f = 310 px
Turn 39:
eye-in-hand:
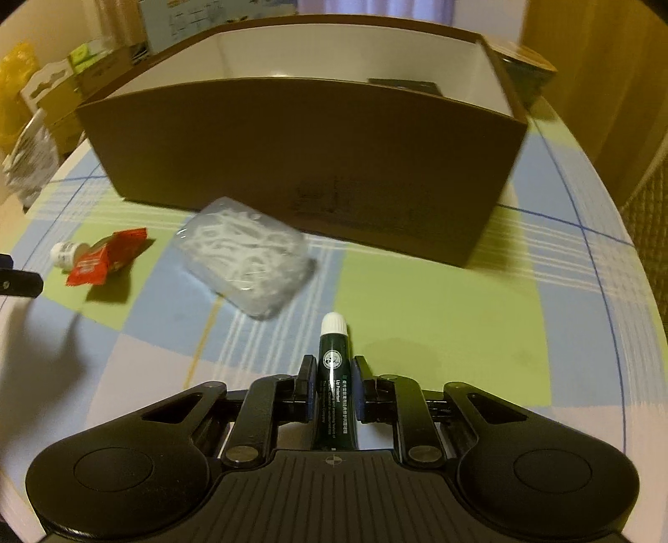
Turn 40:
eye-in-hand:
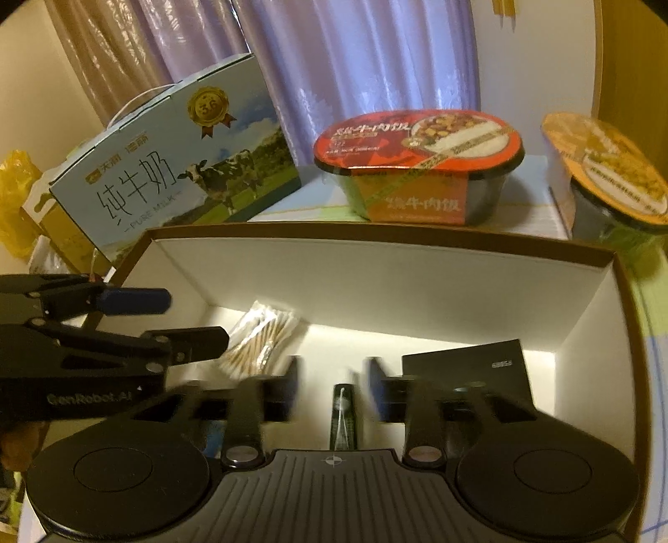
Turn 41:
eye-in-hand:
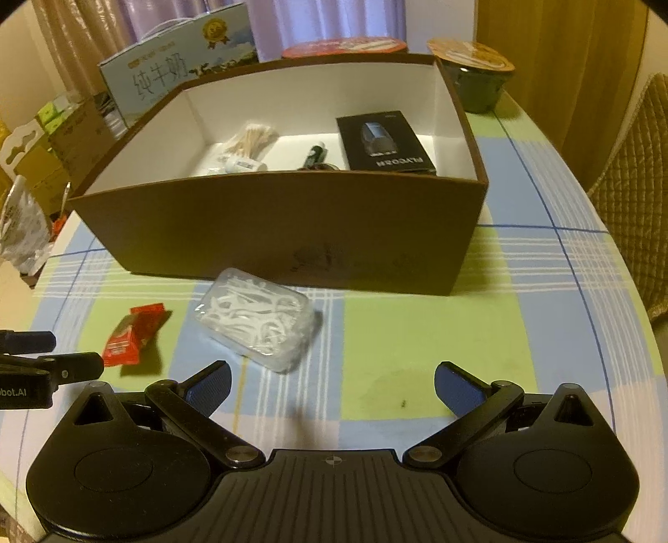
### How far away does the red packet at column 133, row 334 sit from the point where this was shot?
0.222 m

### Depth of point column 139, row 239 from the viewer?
0.238 m

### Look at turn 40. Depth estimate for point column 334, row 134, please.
0.308 m

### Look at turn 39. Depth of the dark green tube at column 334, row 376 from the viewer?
0.124 m

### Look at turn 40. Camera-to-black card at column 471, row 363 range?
0.168 m

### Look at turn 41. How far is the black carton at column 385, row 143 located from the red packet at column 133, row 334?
0.294 m

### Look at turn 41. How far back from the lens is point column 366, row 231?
0.189 m

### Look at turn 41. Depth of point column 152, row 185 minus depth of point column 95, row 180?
-0.054 m

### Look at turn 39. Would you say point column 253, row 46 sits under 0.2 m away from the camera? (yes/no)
No

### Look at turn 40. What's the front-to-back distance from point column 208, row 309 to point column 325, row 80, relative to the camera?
0.732 m

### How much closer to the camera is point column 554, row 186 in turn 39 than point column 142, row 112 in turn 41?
0.132 m

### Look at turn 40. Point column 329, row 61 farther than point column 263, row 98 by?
0.666 m

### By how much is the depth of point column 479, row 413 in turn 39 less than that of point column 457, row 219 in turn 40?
0.200 m

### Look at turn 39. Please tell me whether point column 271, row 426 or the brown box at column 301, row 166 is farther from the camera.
The brown box at column 301, row 166

